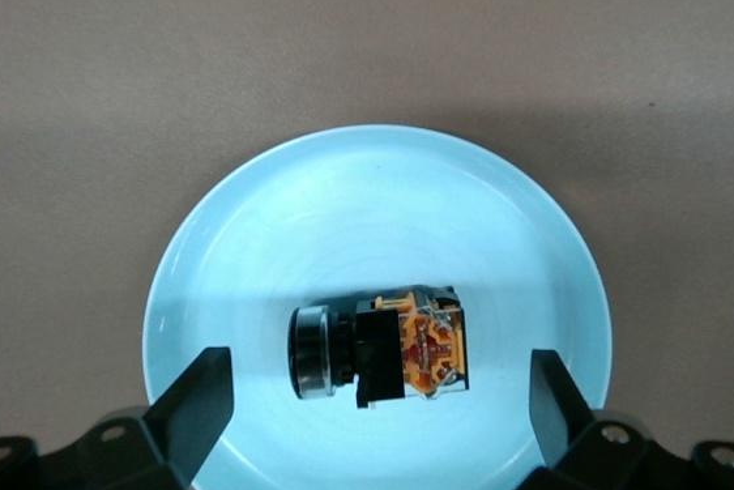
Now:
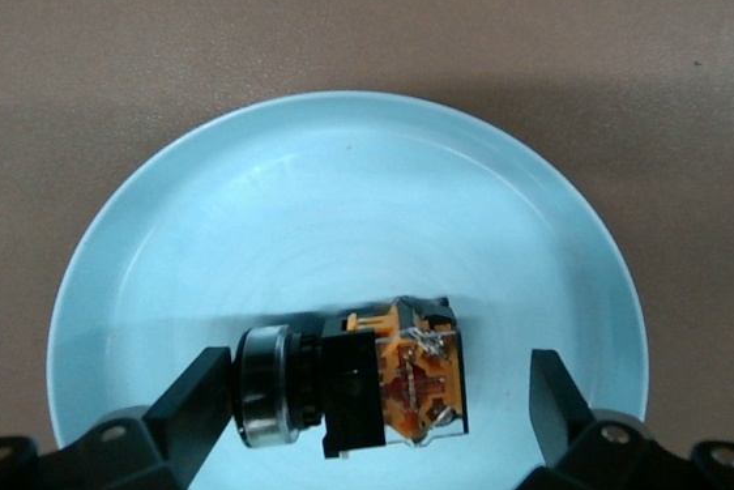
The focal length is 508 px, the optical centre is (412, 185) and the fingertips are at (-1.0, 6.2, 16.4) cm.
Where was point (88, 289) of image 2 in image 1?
[174, 276]
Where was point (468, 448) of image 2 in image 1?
[468, 401]
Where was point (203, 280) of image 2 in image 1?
[261, 269]
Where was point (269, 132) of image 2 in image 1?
[318, 155]
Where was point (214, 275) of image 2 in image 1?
[271, 265]
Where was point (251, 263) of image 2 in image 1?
[300, 256]
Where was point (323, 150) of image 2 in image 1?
[358, 169]
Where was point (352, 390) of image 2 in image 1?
[364, 359]
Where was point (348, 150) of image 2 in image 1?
[377, 169]
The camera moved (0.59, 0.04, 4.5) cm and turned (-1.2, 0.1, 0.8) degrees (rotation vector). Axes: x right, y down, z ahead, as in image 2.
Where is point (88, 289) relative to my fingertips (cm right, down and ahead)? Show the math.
Match in image 1: (174, 276)
Lens distortion: small
Without the rotation = (174, 276) rotated by (1.2, -0.1, -0.8) degrees = (175, 268)
Disparity in x = 175 − 88 = 87 px
Pixels from centre = 175 − 412 = -237 px
Depth = (focal length × move right − pixels from centre × move ahead) ÷ disparity = (508 × 0.59 − (-237) × 4.5) ÷ 87 = (299.72 − (-1066.5)) ÷ 87 = 1366.22 ÷ 87 = 15.7 cm
Right of the camera ≈ -10.2 cm
Down from the camera ≈ 3.2 cm
From the fingertips = (right, down, depth) − fingertips = (-10.2, 3.2, 15.7) − (-1.0, 6.2, 16.4) = (-9.2, -3.0, -0.7) cm
Would closing now pinch that exact spot? no
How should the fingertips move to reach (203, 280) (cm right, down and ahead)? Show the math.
Match in image 1: (261, 269)
Lens distortion: small
Without the rotation = (261, 269) rotated by (1.2, -0.1, -0.8) degrees = (262, 260)
Disparity in x = 262 − 203 = 59 px
Pixels from centre = 262 − 412 = -150 px
Depth = (focal length × move right − pixels from centre × move ahead) ÷ disparity = (508 × 0.59 − (-150) × 4.5) ÷ 59 = (299.72 − (-675)) ÷ 59 = 974.72 ÷ 59 = 16.5 cm
Right of the camera = (x − centre x) × depth ÷ focal length = (203 − 412) × 16.5 ÷ 508 = -6.8 cm
Down from the camera = (y − centre y) × depth ÷ focal length = (280 − 185) × 16.5 ÷ 508 = 3.1 cm
From the fingertips = (right, down, depth) − fingertips = (-6.8, 3.1, 16.5) − (-1.0, 6.2, 16.4) = (-5.8, -3.1, 0.1) cm
Would closing now pinch that exact spot? no
